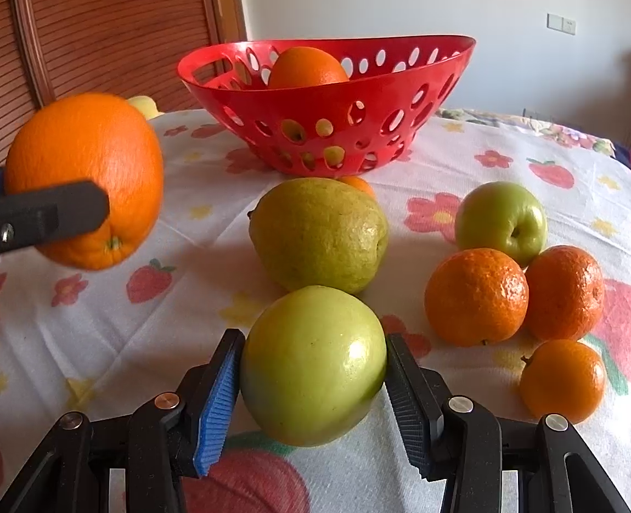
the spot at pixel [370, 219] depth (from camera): 14.3 centimeters.
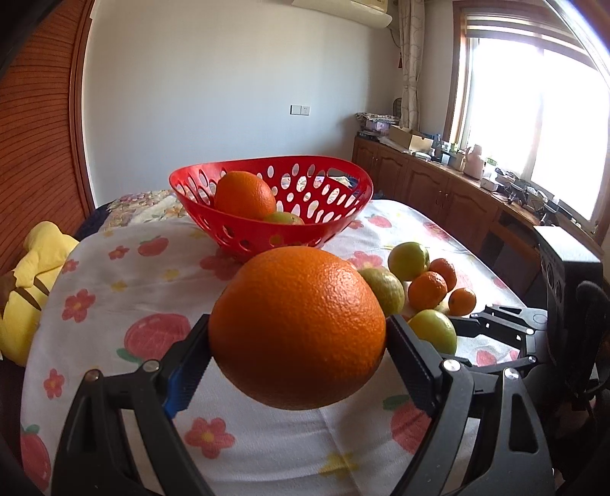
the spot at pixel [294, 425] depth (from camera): 13.3 centimeters.
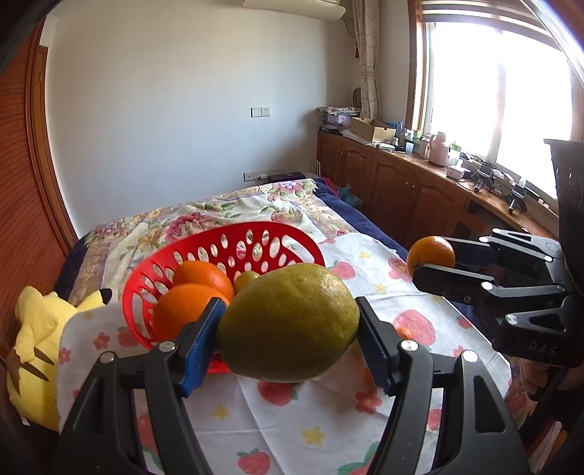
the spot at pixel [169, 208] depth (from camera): 112.6 centimeters.
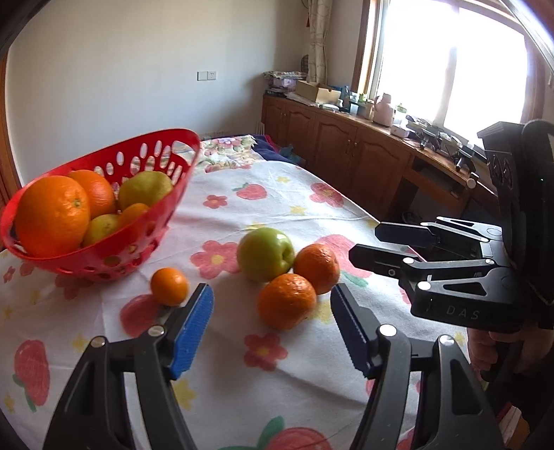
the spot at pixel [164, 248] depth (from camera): 21.9 centimeters.
